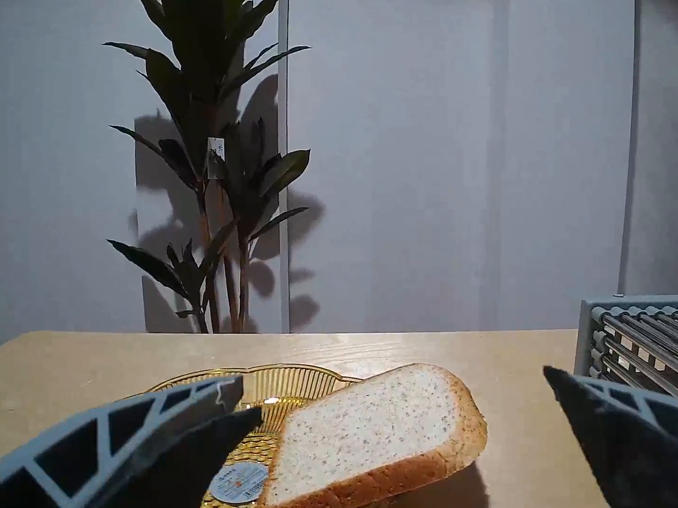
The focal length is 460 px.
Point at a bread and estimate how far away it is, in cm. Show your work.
Position in the image: (406, 426)
Edges: (268, 475), (474, 405)
Apparent span = sqrt((474 - 268)^2 + (475 - 405)^2) = 218 px
Physical span: about 13.0 cm
Distance from the camera = focal length * physical span / apparent span = 460 * 13.0 / 218 = 27.4 cm
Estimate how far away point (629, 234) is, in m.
1.94
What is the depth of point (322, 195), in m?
1.78
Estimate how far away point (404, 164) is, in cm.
179.1
